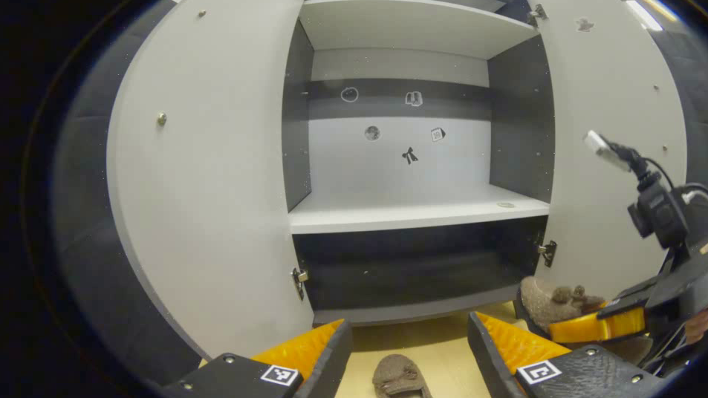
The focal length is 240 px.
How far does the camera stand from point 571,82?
0.232m

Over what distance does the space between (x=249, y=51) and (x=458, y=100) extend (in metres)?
0.510

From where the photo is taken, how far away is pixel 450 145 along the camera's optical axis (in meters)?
0.533

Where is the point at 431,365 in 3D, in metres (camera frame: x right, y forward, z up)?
(0.115, 0.303, -0.335)

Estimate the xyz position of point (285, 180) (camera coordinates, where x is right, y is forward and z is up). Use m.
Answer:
(-0.107, 0.357, 0.032)

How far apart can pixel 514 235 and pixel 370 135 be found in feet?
1.408

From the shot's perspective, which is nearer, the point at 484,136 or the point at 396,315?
the point at 396,315

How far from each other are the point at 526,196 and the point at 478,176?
160 millimetres

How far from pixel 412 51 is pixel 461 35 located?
0.143 meters

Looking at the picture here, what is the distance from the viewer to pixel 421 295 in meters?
0.406

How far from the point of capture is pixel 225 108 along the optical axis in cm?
16.8

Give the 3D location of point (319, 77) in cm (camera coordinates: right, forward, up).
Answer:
(-9.5, 49.0, 32.1)

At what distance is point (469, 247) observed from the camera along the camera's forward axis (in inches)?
22.41

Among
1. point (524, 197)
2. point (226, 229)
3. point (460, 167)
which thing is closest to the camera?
point (226, 229)

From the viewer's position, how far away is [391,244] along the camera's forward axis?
569mm

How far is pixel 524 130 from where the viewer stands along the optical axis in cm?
39.4

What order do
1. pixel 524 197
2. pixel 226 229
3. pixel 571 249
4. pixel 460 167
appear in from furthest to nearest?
pixel 460 167 → pixel 524 197 → pixel 571 249 → pixel 226 229

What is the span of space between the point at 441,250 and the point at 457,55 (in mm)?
611

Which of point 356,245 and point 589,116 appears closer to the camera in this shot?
point 589,116

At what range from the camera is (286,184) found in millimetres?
365

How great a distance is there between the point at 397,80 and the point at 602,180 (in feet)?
1.627

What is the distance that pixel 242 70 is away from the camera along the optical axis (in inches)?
7.07

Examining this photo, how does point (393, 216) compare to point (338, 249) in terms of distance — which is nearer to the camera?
point (393, 216)
